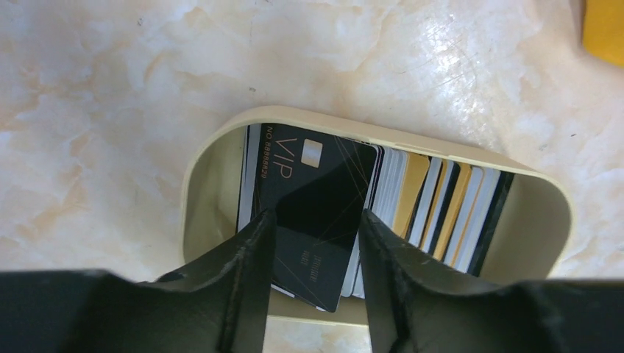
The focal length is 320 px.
| camera range to the spot at pixel (x=19, y=107) | 148 millimetres |
| the spot at pixel (x=254, y=151) depth value | 141 millimetres |
| real distance the spot at pixel (x=274, y=37) to the spot at pixel (x=602, y=39) | 158 millimetres |
| camera range to the spot at pixel (x=63, y=198) | 167 millimetres |
| the spot at pixel (x=602, y=39) depth (from camera) | 153 millimetres |
| the spot at pixel (x=447, y=18) distance from viewpoint | 151 millimetres |
| true distance the spot at pixel (x=63, y=198) to the spot at pixel (x=447, y=18) | 217 millimetres |
| range to the spot at pixel (x=274, y=37) | 147 millimetres |
